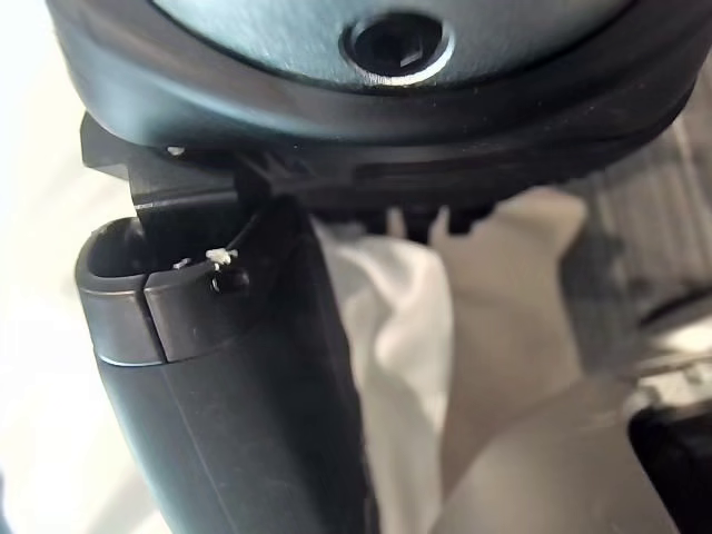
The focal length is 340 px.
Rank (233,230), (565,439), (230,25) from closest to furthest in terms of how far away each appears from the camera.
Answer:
(230,25), (233,230), (565,439)

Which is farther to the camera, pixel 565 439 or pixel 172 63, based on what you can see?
pixel 565 439

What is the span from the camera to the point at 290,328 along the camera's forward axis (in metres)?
0.061

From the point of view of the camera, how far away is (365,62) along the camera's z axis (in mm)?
46

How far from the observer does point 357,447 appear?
73 mm

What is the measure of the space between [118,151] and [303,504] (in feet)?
0.238

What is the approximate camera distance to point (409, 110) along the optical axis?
51 mm

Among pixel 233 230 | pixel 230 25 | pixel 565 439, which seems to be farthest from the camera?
pixel 565 439

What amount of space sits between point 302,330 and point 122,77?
4.7 cm

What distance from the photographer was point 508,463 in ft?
0.474

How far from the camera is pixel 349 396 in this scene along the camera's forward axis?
2.80 inches

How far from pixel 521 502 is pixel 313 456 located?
115 millimetres

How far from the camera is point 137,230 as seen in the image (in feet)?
0.200

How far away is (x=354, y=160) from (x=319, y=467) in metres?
0.058

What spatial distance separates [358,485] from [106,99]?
84 millimetres

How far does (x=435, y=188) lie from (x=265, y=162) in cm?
3.4

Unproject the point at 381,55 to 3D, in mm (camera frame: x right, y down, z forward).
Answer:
(2, -29, 46)

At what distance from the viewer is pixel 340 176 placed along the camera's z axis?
2.59 inches

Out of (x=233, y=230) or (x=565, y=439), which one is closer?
(x=233, y=230)

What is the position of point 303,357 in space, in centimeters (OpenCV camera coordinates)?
(-1.1, 1.6, 6.3)

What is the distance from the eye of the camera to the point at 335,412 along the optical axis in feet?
0.220

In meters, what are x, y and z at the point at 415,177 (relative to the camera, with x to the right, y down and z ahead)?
(0.010, -0.018, 0.066)
